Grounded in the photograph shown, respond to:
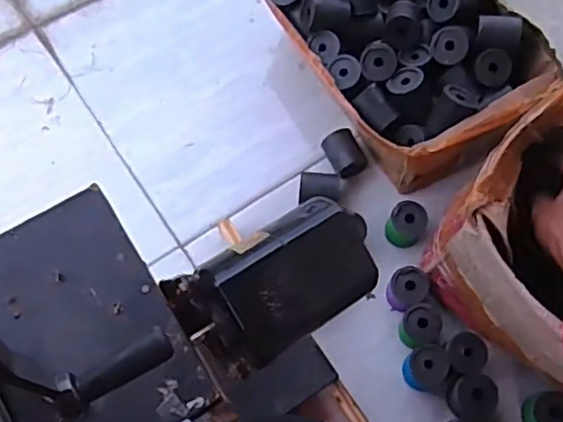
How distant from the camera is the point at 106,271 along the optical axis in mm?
368

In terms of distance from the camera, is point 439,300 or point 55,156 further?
point 55,156

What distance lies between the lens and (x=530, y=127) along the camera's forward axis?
0.584 meters

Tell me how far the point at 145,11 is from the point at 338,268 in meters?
0.679

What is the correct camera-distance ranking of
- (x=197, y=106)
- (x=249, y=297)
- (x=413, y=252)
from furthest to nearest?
(x=197, y=106)
(x=413, y=252)
(x=249, y=297)

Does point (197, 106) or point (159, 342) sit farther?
point (197, 106)

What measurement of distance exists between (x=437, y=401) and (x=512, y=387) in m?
0.087

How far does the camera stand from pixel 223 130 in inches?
33.15

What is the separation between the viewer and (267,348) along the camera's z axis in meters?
0.345

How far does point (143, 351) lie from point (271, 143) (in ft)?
1.869

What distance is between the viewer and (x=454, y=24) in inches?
29.03

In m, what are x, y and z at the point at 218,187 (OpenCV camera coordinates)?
(-0.080, -0.030, 0.809)

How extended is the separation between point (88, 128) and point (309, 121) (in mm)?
294

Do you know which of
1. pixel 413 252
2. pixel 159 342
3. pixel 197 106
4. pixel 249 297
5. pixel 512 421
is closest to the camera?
pixel 159 342

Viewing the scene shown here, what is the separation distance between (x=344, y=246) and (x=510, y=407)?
17.87 inches

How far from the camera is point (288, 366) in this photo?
25.89 inches

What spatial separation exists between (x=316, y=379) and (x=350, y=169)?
0.262 metres

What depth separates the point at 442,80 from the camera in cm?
74.5

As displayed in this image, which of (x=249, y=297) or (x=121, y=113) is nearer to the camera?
(x=249, y=297)

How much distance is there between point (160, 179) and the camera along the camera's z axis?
32.18 inches

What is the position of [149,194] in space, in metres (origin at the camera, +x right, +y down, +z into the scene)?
(-0.166, -0.021, 0.808)

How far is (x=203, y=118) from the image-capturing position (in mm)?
849

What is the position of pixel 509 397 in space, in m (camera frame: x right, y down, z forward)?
(0.258, 0.212, 0.702)
